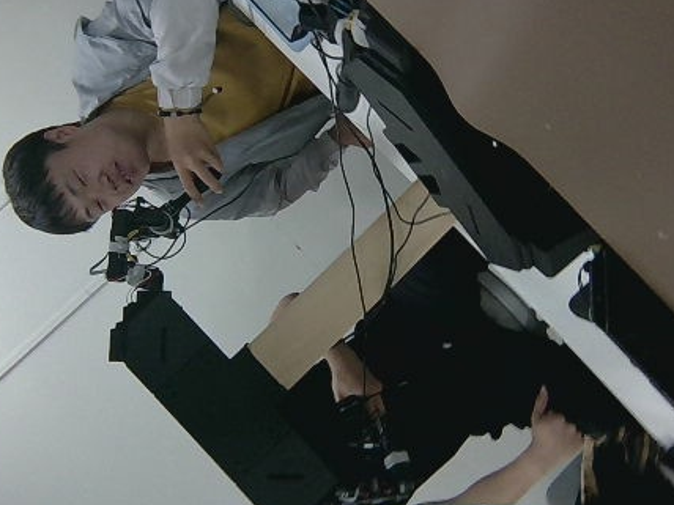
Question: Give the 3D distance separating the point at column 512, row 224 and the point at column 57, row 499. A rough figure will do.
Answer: 2.2 m

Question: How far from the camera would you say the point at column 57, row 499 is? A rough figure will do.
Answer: 2.4 m

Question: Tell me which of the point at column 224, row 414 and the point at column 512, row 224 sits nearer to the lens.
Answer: The point at column 512, row 224

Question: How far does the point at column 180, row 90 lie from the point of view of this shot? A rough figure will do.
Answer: 1.3 m

